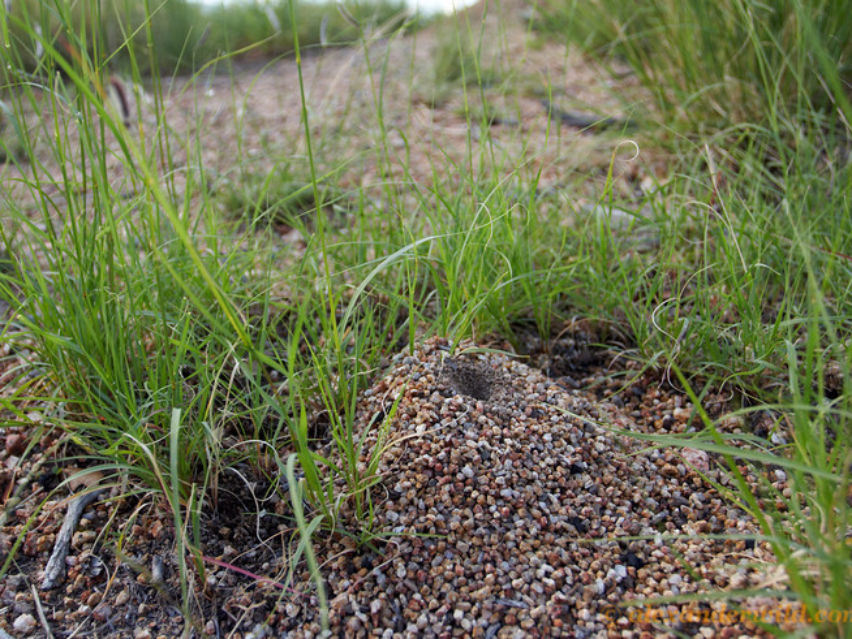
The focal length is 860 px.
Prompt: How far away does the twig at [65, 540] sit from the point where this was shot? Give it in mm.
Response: 367 mm

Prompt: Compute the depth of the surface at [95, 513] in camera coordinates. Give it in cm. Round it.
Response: 38 cm

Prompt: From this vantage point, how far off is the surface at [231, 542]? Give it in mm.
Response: 363 mm

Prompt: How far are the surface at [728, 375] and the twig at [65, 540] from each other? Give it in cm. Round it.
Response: 31 cm

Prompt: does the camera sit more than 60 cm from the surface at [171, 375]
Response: no

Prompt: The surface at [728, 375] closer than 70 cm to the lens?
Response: yes

